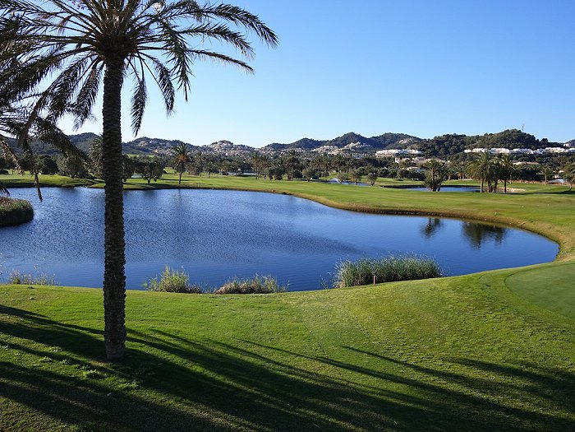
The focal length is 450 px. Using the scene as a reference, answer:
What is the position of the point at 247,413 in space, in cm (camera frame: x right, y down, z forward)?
(-73, 359, 822)

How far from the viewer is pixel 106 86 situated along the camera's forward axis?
9773mm

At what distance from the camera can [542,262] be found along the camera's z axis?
113 feet

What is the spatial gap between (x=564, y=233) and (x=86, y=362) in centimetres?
4672

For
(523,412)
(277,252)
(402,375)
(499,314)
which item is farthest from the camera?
(277,252)

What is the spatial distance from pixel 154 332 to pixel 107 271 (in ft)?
10.3

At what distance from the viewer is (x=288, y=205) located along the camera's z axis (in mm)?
77312

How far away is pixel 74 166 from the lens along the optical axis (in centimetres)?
1596

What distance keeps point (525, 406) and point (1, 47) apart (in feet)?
42.7

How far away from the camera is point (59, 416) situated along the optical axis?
24.8 ft

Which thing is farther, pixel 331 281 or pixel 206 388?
pixel 331 281

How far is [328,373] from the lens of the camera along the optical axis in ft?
33.5

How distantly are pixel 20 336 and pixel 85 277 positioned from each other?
16.4m

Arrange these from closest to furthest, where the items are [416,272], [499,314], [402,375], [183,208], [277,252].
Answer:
[402,375]
[499,314]
[416,272]
[277,252]
[183,208]

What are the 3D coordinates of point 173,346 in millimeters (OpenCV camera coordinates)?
(-2839, 3238, 11266)

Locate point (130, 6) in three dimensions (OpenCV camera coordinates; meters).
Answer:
(-3.25, -4.31, 9.34)

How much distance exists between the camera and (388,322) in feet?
46.2

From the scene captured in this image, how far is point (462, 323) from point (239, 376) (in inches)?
295

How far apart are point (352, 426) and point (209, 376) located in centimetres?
333

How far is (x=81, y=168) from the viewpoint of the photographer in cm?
1579

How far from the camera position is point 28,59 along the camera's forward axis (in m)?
10.6

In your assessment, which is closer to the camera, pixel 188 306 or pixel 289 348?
pixel 289 348

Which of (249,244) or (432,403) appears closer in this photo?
(432,403)
